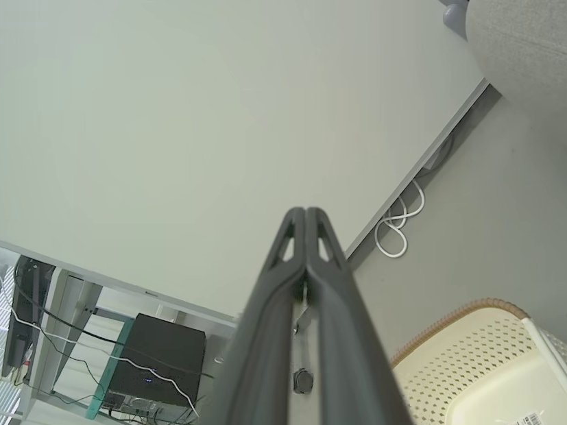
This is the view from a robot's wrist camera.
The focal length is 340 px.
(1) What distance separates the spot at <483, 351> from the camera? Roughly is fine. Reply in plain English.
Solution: The z-distance from the camera to the spot at <483, 351> is 468 mm.
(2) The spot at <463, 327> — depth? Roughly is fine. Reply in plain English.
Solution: The range from the camera to the spot at <463, 327> is 438 mm.
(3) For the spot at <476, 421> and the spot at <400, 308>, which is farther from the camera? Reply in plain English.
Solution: Of the spot at <476, 421> and the spot at <400, 308>, the one sitting further away is the spot at <400, 308>.
